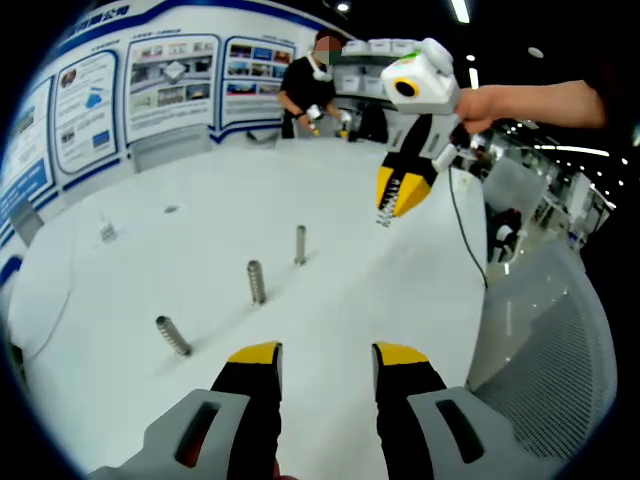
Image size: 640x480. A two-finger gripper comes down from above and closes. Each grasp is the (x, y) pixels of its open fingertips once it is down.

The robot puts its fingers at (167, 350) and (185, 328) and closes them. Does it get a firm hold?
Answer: Yes

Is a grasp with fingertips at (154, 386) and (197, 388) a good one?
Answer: No

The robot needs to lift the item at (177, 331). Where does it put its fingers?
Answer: [[162, 350], [188, 327]]

